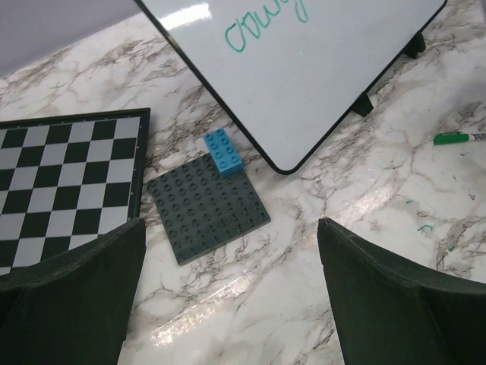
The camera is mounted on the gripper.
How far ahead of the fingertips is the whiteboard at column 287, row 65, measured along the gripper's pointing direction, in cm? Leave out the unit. 26.5
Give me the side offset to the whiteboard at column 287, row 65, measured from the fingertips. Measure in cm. right by 5.9
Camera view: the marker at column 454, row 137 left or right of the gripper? right
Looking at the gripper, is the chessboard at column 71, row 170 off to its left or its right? left
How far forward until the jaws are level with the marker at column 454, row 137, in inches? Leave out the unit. 8.8
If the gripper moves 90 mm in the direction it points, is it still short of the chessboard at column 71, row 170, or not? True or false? True.
